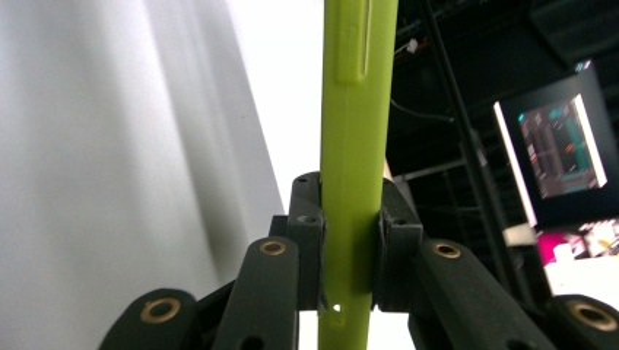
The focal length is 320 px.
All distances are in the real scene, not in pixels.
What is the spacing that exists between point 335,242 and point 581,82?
183.1cm

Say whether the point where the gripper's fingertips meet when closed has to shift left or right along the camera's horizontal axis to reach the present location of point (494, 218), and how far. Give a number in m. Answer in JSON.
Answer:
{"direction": "right", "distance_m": 0.677}

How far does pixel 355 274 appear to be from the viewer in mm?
83

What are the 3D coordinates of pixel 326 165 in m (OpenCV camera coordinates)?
(0.004, -0.002, 0.079)

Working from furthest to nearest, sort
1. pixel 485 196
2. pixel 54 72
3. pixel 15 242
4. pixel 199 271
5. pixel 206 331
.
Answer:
pixel 485 196 > pixel 199 271 > pixel 54 72 > pixel 15 242 > pixel 206 331

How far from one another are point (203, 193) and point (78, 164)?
0.06 m

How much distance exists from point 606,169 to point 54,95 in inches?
74.75

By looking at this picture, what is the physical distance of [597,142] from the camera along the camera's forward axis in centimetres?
141.0

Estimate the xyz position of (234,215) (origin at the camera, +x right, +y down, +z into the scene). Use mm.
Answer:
(-40, 21, 169)

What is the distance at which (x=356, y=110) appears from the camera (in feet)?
0.24

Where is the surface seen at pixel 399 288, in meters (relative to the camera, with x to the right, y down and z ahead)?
(0.022, 0.027, 0.077)

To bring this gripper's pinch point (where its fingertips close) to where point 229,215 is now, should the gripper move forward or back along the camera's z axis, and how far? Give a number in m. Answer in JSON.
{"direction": "forward", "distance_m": 0.054}

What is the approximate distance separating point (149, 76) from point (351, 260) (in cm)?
12.6

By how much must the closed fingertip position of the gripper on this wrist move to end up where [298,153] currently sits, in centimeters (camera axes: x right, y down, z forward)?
(-1.7, -2.3, 13.0)

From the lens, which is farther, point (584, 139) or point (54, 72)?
point (584, 139)

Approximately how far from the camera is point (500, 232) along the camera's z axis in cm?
117.4

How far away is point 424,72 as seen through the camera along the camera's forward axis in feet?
5.91

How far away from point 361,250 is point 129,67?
12.7cm

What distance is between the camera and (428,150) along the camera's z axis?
1.81 metres

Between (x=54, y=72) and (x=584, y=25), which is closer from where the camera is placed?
(x=54, y=72)

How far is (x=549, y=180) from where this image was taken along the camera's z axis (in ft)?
4.85

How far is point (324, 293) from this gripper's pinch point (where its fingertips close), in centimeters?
3.8

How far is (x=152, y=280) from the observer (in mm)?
122

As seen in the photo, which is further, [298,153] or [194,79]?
[298,153]

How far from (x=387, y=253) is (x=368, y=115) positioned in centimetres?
3.2

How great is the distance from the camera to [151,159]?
135 millimetres

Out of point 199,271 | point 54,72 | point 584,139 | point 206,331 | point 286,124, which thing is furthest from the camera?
point 584,139
